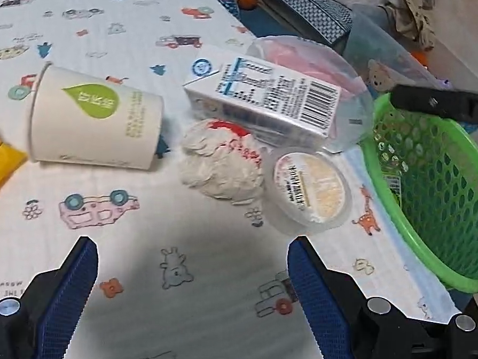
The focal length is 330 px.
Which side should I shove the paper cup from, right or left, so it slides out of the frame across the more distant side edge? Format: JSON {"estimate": "left"}
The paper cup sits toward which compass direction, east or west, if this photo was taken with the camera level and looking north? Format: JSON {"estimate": "west"}
